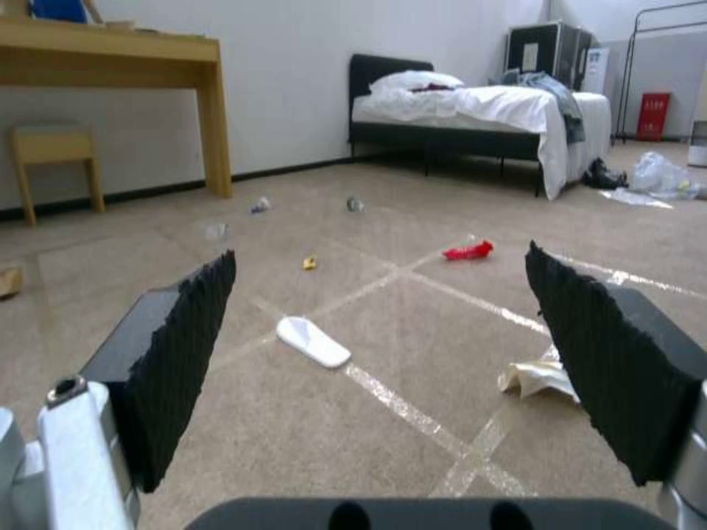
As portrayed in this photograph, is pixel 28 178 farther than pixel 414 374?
Yes

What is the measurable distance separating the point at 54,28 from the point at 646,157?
387.9 cm

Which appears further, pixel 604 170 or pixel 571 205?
pixel 604 170

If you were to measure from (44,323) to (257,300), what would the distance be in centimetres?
66.6

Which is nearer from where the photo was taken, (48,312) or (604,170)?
(48,312)

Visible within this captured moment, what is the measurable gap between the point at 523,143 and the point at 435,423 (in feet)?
7.668

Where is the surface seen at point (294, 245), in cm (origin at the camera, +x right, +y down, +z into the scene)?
(-28.9, -6.7, 173.4)

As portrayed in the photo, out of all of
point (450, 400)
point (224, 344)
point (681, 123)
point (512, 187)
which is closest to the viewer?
point (450, 400)

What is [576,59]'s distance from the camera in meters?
5.751

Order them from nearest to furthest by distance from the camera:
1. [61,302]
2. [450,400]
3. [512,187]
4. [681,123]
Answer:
1. [450,400]
2. [61,302]
3. [512,187]
4. [681,123]

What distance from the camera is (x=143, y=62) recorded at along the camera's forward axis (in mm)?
2343

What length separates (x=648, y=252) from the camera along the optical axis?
1.640 metres

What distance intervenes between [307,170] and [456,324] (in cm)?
260.1

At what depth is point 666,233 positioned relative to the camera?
1853 mm

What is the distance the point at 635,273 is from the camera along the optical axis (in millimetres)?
1454

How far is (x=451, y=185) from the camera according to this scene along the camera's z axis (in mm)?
2903

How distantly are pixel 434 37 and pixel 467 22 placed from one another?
32.62 inches

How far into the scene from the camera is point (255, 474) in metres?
0.685

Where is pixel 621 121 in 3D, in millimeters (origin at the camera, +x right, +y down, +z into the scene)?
(4472, -1784, 5967)

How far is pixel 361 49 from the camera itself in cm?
379.9

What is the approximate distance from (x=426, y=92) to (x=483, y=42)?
283.0 centimetres

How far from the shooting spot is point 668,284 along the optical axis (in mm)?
1361

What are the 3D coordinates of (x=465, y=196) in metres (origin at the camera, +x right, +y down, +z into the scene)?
(0.794, -0.360, 2.563)
